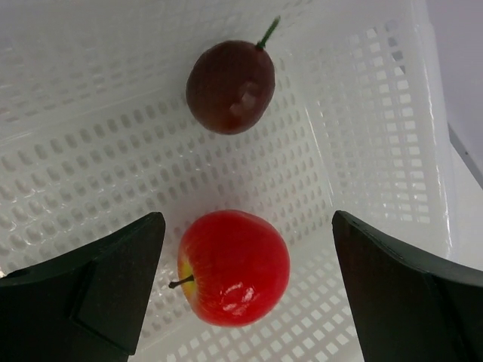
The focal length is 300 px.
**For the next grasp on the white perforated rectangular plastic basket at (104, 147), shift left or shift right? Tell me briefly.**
Pretty sure it's left.

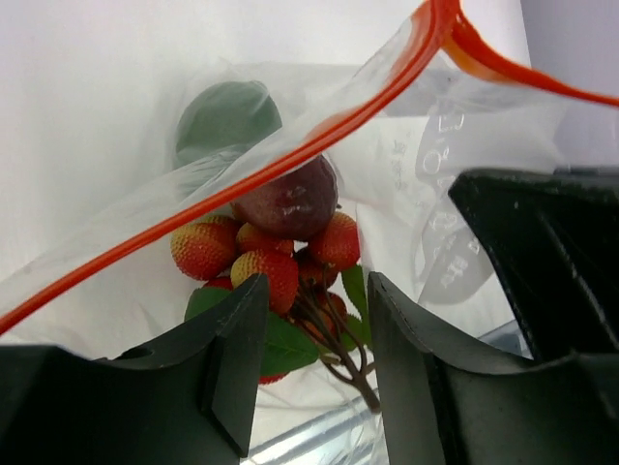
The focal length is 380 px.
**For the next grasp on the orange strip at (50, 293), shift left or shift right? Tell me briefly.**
Pretty sure it's left.

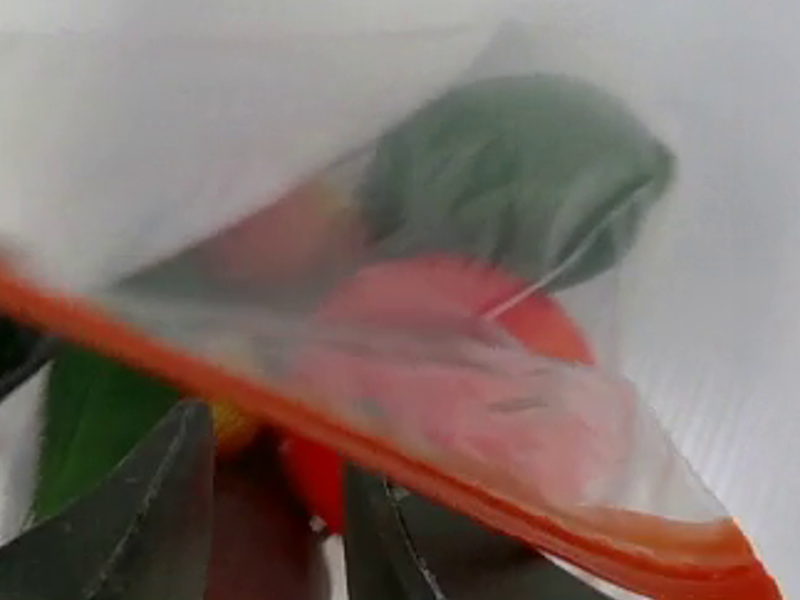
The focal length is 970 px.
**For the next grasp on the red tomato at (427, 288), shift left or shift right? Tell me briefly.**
Pretty sure it's right.

